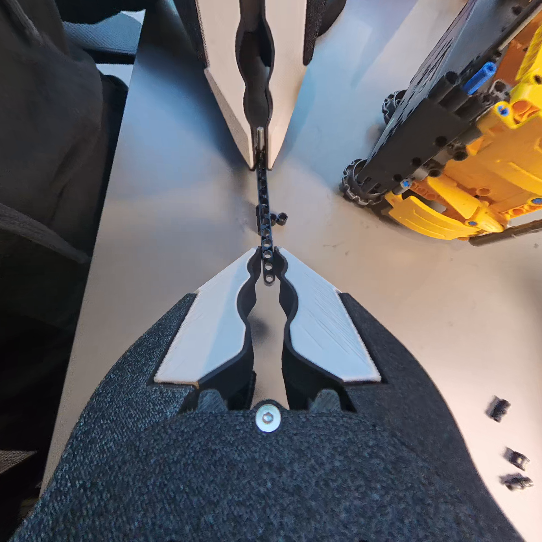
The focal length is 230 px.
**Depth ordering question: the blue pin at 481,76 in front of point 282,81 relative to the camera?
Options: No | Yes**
Yes

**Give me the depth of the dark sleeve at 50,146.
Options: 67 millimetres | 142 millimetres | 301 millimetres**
142 millimetres

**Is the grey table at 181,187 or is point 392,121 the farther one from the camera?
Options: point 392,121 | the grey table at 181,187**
the grey table at 181,187

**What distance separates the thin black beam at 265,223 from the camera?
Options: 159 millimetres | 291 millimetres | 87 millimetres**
159 millimetres

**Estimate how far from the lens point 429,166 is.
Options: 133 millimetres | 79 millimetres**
133 millimetres

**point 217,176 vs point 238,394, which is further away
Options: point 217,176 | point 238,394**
point 217,176

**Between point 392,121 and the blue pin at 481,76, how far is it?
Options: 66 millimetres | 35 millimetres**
66 millimetres

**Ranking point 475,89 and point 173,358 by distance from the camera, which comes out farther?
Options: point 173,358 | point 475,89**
point 475,89

